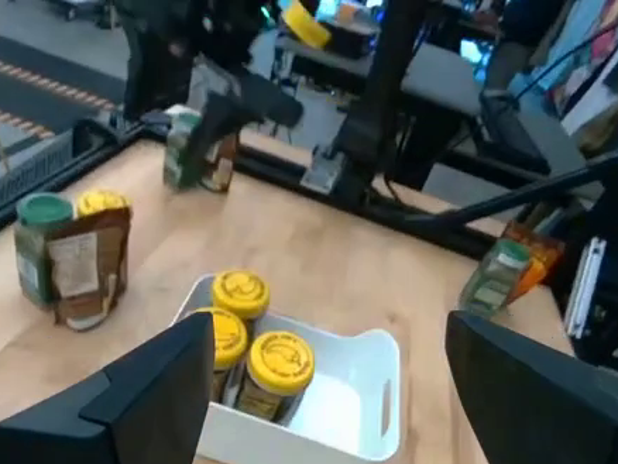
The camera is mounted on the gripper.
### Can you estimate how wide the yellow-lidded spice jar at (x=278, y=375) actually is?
about 4.6 cm

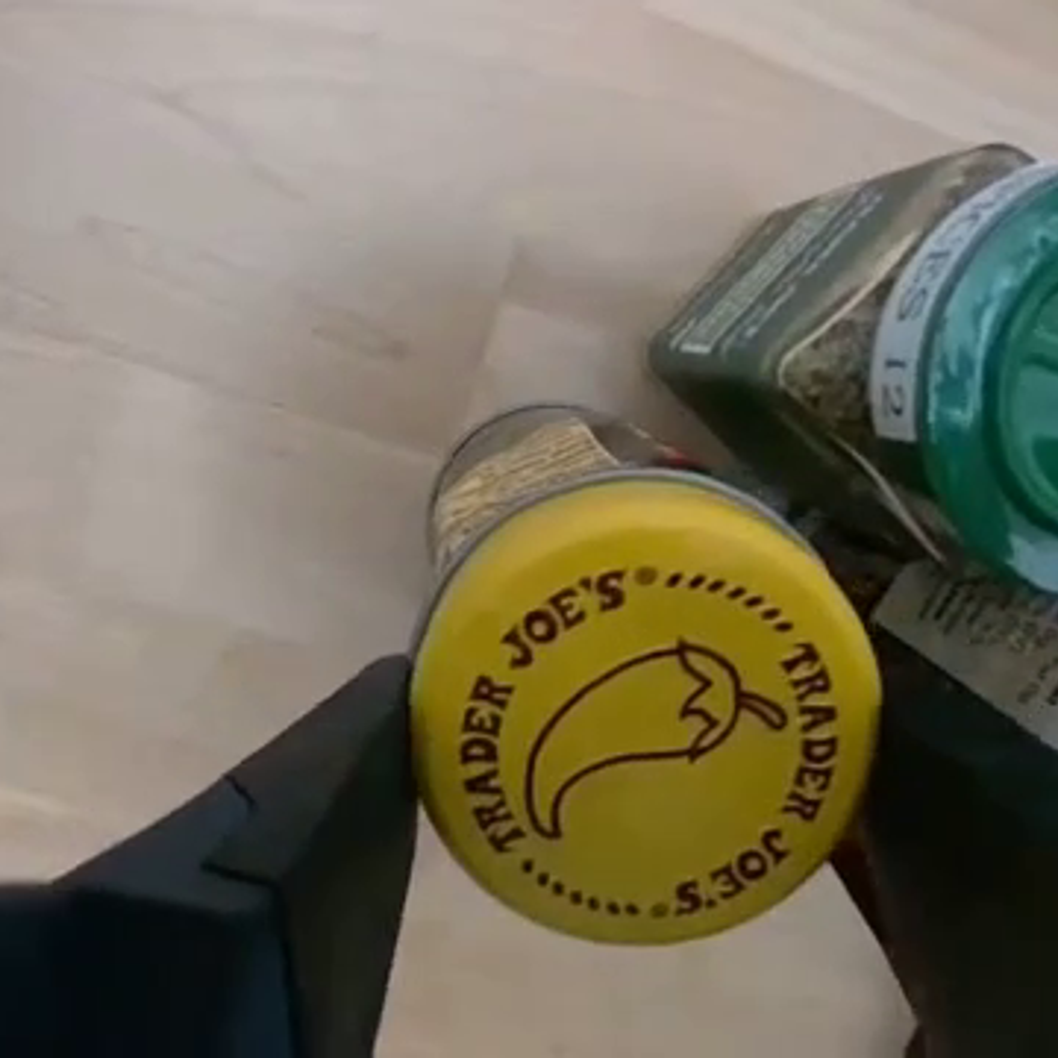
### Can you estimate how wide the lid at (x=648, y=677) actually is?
about 4.5 cm

